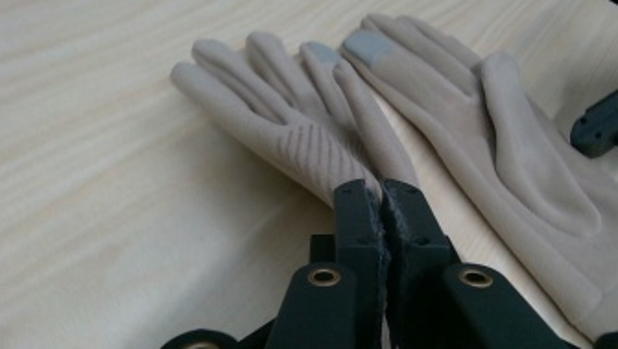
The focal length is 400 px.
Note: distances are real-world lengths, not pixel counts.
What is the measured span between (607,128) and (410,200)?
0.576 feet

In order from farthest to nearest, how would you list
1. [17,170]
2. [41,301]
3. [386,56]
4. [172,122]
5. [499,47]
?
1. [499,47]
2. [386,56]
3. [172,122]
4. [17,170]
5. [41,301]

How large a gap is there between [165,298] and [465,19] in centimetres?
27.5

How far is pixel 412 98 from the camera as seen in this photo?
214mm

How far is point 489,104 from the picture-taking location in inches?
8.10

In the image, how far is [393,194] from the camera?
94 mm

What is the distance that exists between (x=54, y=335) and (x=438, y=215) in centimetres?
15.5

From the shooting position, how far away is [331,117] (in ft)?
0.622

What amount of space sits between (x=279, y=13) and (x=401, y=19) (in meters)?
0.075

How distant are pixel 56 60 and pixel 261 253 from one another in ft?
0.454

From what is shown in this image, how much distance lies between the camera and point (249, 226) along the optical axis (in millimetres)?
166

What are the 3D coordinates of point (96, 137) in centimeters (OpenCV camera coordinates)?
(-9.0, -1.6, 17.9)

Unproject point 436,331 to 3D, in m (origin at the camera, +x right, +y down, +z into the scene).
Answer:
(0.025, 0.031, 0.075)

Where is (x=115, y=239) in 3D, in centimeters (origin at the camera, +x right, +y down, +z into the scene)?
(-7.2, 2.4, 15.5)

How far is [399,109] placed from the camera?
0.216 m

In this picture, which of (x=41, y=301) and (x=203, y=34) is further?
(x=203, y=34)

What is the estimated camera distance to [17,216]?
0.506ft

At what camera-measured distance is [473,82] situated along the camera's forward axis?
21.7 cm

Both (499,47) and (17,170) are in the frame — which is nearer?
(17,170)

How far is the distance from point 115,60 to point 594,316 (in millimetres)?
253

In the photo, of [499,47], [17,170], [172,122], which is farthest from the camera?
[499,47]

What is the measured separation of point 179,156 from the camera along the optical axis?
18.0cm

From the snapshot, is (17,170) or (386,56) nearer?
(17,170)
